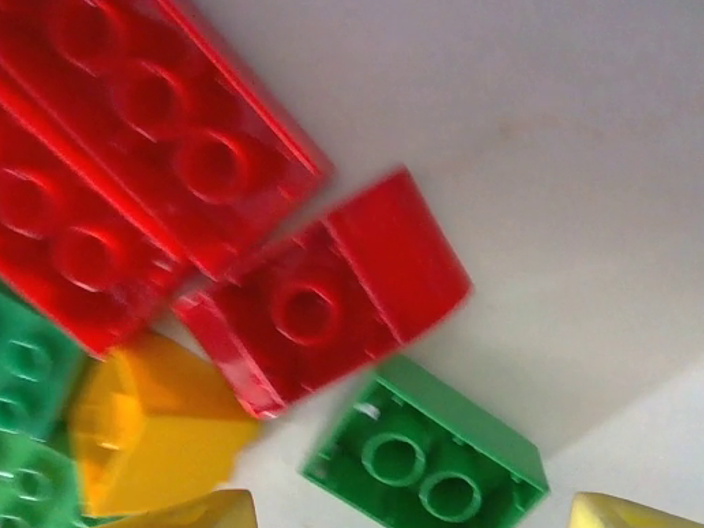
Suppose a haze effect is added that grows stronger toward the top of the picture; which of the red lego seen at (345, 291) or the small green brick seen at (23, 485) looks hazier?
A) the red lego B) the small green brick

A

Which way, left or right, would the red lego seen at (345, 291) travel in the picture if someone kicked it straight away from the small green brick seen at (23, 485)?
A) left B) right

B

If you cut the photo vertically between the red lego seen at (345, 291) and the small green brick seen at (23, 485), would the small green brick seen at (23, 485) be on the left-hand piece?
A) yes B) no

A

